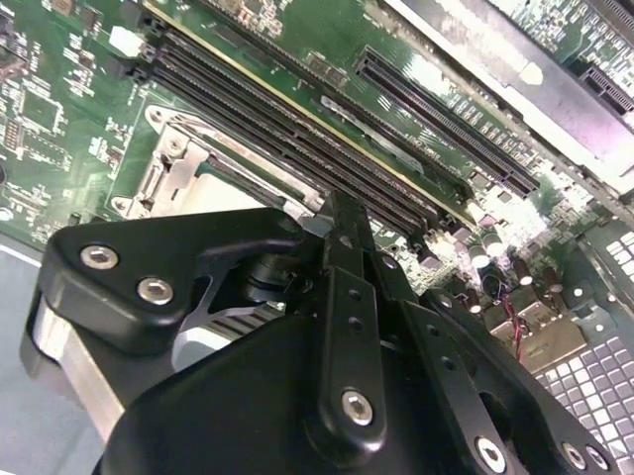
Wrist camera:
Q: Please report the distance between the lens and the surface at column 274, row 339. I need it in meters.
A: 0.078 m
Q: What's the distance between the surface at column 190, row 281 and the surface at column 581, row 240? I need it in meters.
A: 0.186 m
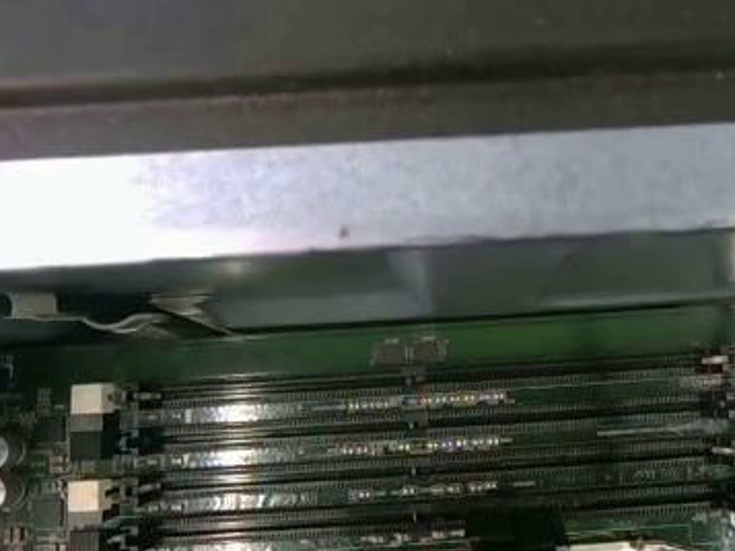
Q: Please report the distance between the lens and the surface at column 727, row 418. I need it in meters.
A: 0.182 m
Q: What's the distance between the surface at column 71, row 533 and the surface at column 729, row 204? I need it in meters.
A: 0.170 m
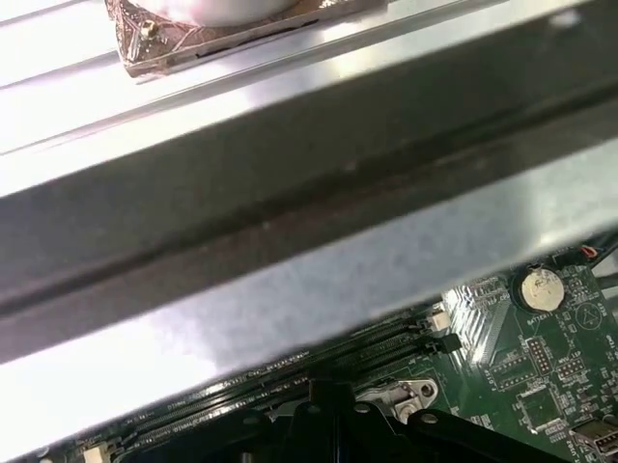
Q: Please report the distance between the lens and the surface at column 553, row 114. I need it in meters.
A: 0.031 m
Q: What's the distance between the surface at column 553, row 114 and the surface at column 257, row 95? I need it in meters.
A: 0.203 m
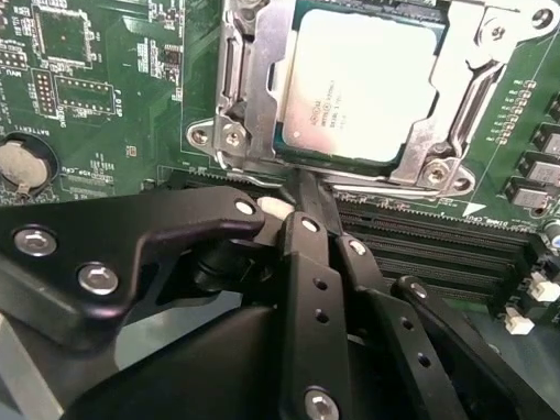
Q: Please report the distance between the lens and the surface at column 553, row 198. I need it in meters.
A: 0.158 m
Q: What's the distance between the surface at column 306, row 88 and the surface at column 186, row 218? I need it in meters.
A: 0.062 m
